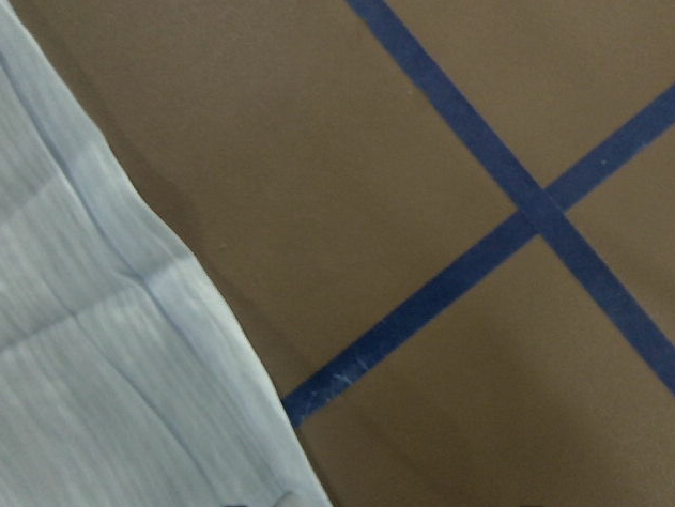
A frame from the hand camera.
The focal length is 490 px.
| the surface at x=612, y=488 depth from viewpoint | 15.2 centimeters |
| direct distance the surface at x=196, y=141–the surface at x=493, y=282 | 10.8 centimeters |
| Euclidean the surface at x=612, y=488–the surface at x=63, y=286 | 18.5 centimeters |
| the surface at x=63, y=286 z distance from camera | 16.1 centimeters |
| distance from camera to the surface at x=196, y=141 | 16.6 centimeters |
